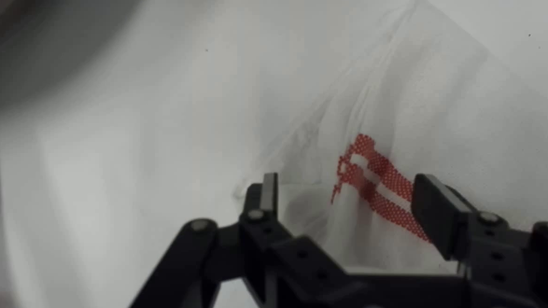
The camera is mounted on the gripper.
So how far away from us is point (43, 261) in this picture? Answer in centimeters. 22.2
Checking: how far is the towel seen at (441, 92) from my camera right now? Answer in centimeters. 18.4
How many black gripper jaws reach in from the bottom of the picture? Two
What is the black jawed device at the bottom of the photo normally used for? Gripping and picking things up
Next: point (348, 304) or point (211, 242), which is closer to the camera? point (348, 304)
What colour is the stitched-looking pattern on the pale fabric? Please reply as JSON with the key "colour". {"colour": "red"}
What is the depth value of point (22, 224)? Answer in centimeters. 21.9
